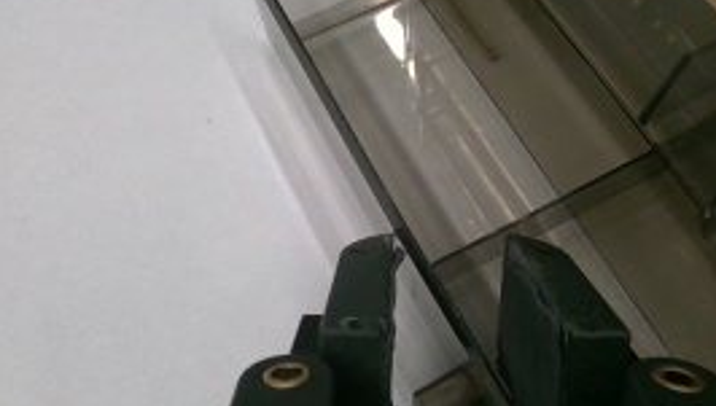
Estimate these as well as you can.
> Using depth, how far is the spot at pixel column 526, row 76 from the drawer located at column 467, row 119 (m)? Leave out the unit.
0.019
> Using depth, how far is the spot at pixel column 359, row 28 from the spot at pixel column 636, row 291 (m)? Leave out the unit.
0.095
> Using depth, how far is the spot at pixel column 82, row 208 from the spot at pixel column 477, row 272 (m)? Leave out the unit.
0.095
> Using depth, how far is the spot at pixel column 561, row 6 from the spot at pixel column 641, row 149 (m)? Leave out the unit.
0.049
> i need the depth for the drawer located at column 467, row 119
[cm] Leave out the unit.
14.3
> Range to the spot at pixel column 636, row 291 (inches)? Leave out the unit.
4.8
